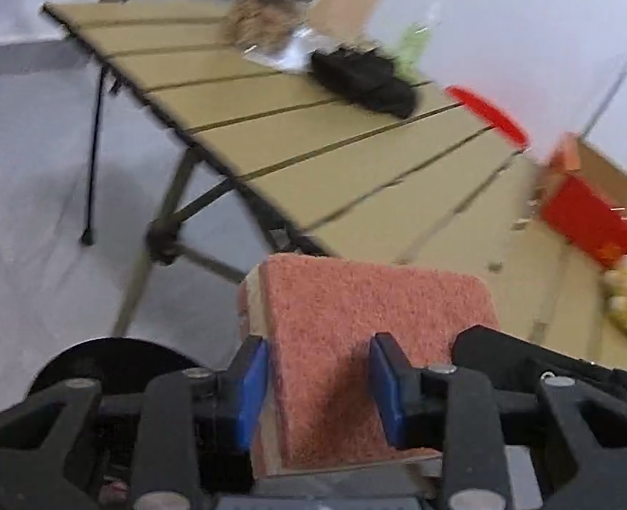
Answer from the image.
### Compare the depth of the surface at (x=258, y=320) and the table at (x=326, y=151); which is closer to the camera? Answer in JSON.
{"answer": "surface at (x=258, y=320)"}

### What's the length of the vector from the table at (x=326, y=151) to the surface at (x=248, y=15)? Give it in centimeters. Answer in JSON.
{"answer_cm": 19.9}

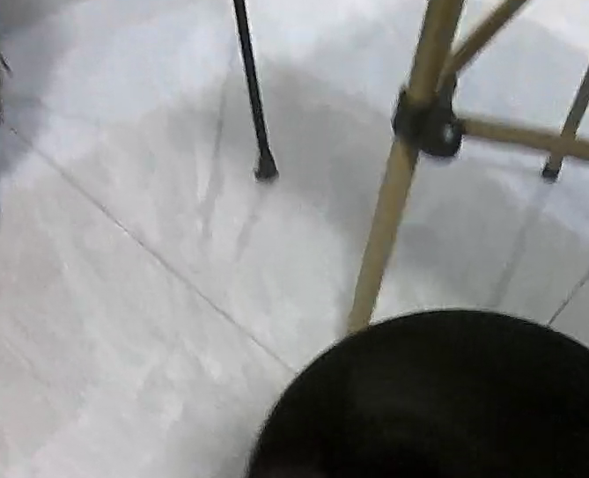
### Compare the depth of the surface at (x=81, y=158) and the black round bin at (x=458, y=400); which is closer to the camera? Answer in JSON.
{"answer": "black round bin at (x=458, y=400)"}

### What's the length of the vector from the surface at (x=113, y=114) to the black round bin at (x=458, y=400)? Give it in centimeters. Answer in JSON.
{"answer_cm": 65.8}

